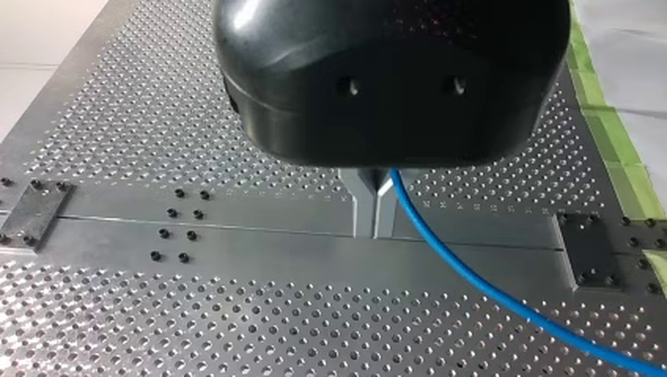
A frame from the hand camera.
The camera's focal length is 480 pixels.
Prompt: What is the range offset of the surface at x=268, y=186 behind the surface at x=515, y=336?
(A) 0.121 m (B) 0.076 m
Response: A

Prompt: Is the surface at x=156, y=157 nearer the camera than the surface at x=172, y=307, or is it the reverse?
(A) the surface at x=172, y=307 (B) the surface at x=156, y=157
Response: A

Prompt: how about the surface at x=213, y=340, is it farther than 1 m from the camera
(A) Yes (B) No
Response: B

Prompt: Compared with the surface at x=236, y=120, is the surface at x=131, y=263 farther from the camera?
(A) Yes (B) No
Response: B

